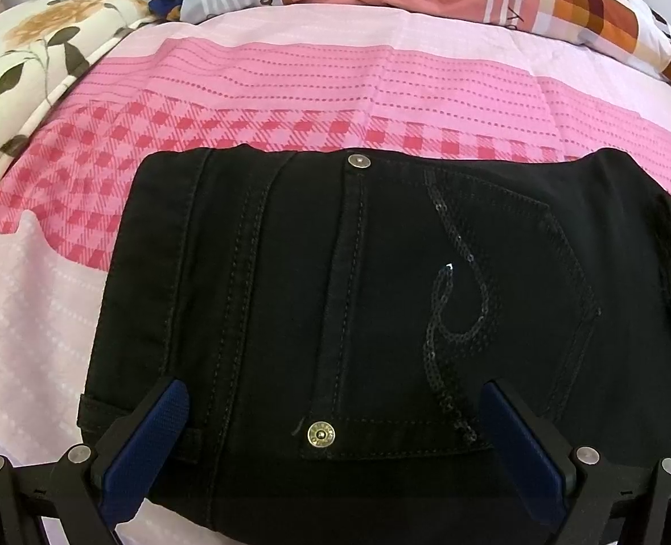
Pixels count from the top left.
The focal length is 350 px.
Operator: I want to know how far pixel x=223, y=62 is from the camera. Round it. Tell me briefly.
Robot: Pixel x=223, y=62 has a depth from the camera of 30 cm.
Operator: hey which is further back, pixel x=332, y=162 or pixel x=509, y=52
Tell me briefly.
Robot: Comparing pixel x=509, y=52 and pixel x=332, y=162, the more distant object is pixel x=509, y=52.
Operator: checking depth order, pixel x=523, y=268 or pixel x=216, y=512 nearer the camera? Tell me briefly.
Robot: Between pixel x=216, y=512 and pixel x=523, y=268, the nearer to the camera turns out to be pixel x=216, y=512.
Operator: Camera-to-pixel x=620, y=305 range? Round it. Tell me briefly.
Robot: Looking through the camera, pixel x=620, y=305 is about 13 cm away.
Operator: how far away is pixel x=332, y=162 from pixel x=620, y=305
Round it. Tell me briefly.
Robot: A straight line from pixel x=620, y=305 to pixel x=332, y=162 would be 16 cm long.
